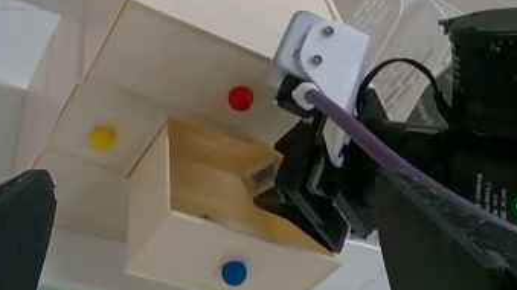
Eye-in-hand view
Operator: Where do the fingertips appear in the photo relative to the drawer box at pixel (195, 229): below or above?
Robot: In the photo, the fingertips are above the drawer box at pixel (195, 229).
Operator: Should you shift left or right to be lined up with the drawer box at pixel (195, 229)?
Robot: Confirmed: left.
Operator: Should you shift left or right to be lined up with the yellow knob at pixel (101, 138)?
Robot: Confirmed: left.
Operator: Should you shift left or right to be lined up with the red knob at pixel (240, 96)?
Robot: Confirmed: right.
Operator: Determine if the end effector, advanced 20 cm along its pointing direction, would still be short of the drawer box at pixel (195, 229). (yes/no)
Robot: no
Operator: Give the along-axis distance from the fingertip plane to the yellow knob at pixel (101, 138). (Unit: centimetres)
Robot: Approximately 19.5 cm.
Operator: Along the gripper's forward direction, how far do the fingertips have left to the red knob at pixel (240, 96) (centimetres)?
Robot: Still 21.2 cm.
